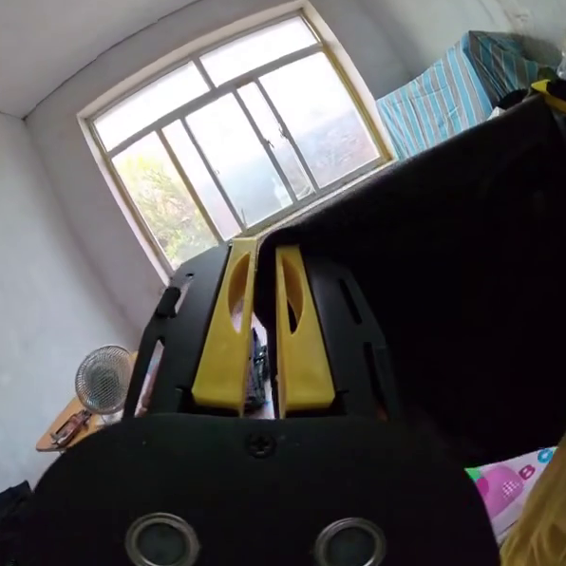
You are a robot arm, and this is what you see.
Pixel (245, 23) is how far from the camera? Roughly 1.55 m
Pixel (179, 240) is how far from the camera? Roughly 2.31 m
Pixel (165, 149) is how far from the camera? Roughly 1.97 m
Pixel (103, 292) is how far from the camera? Roughly 2.13 m
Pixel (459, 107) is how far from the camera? Roughly 1.12 m
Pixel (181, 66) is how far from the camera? Roughly 1.69 m
